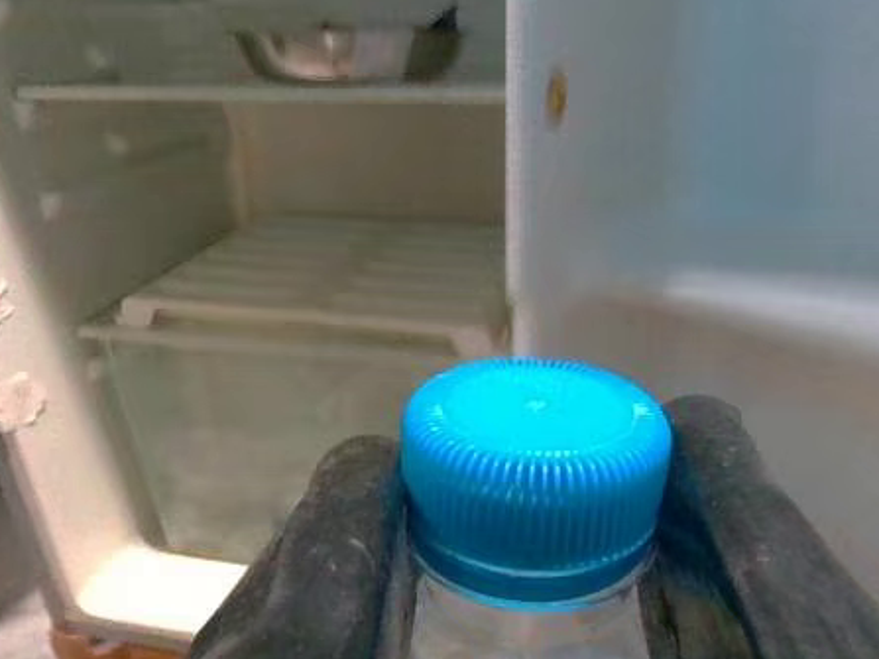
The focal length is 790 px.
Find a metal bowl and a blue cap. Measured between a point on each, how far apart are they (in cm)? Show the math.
Metal bowl: pixel (347, 48), depth ≈ 46.8 cm
Blue cap: pixel (533, 467), depth ≈ 7.4 cm
Offset across the image ≈ 23.4 cm
Depth offset = 46.8 − 7.4 = 39.4 cm
Total distance = √(offset across the image² + depth offset²) = √(23.4² + 39.4²) = 45.8 cm
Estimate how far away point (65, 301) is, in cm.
61.0
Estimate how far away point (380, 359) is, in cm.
56.9
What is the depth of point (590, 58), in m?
0.249
